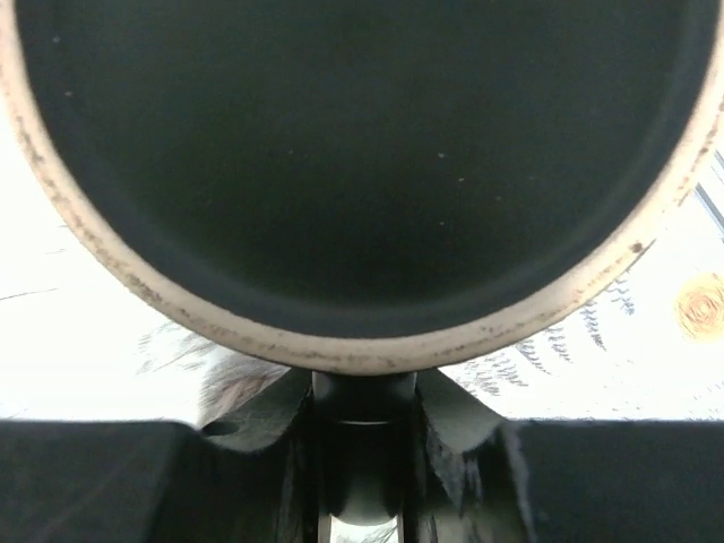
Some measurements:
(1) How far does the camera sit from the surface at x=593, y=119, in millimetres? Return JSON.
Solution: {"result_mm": 75}
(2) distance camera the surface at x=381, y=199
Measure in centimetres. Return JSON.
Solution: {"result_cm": 7.9}
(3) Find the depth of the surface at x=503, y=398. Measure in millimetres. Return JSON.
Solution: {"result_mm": 243}
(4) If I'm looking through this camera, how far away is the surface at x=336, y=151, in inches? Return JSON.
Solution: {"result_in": 3.1}
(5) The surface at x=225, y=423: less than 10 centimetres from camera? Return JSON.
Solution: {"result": true}
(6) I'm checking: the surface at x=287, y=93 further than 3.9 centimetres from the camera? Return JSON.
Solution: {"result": true}
